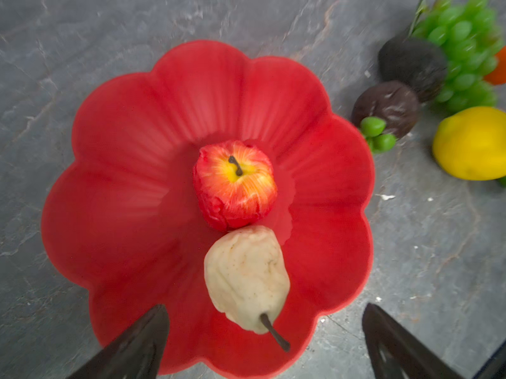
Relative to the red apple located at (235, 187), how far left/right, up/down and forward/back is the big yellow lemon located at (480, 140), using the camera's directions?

right: 23.9 cm; up: 4.7 cm; forward: 6.4 cm

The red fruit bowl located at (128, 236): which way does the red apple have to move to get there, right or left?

left

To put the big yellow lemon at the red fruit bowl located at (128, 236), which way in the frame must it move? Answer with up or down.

down

